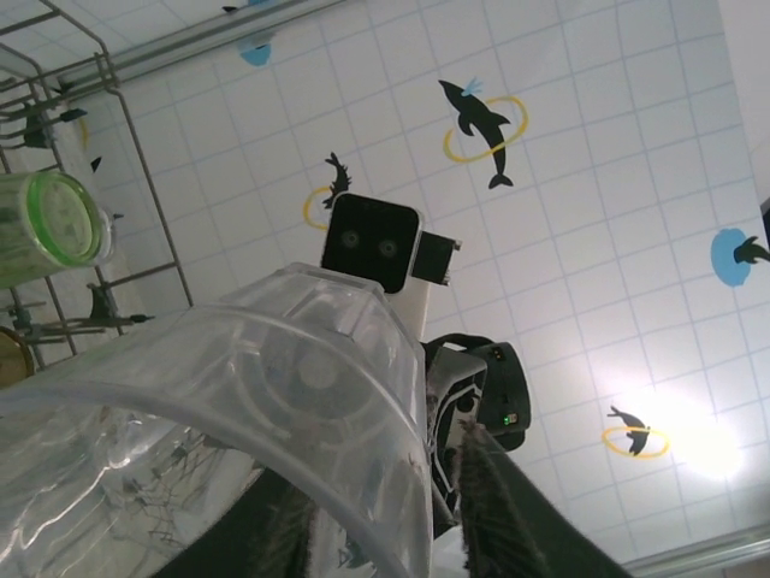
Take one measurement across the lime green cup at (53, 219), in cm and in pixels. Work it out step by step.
Actual size ≈ 6.1 cm
Edges: (53, 172), (53, 272)
Size in pixels = 272 − 172 = 100 px
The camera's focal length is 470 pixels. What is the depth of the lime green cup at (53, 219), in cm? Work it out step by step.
Depth = focal length × actual size / size in pixels = 470 × 6.1 / 100 = 28.7 cm
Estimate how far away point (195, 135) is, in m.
0.720
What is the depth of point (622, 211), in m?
0.733
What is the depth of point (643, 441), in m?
0.786
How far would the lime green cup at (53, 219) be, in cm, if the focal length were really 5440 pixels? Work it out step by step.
Depth = focal length × actual size / size in pixels = 5440 × 6.1 / 100 = 331.8 cm
